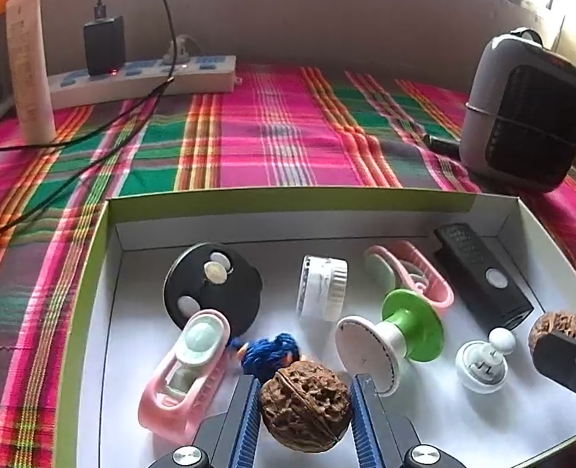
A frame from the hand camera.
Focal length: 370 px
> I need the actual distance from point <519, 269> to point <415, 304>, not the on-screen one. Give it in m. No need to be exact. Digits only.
0.12
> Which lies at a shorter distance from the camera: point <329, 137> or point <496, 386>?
point <496, 386>
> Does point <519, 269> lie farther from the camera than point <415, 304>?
Yes
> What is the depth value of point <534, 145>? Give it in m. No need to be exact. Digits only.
0.25
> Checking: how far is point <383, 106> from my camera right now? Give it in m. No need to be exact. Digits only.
0.39
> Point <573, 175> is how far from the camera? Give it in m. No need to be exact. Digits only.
0.37
